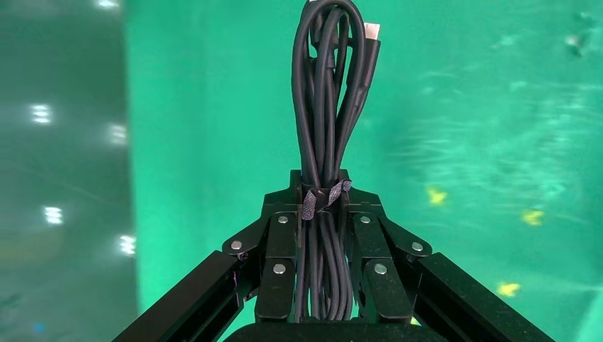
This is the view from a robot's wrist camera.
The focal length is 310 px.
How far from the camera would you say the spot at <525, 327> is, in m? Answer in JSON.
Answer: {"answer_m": 0.076}
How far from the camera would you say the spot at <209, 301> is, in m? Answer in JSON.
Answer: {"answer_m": 0.089}
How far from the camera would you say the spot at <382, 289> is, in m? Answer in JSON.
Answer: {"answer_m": 0.086}
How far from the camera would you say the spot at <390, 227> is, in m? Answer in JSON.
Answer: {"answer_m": 0.122}
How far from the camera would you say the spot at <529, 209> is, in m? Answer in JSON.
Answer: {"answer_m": 0.231}
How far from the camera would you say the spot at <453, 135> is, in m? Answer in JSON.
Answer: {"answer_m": 0.240}
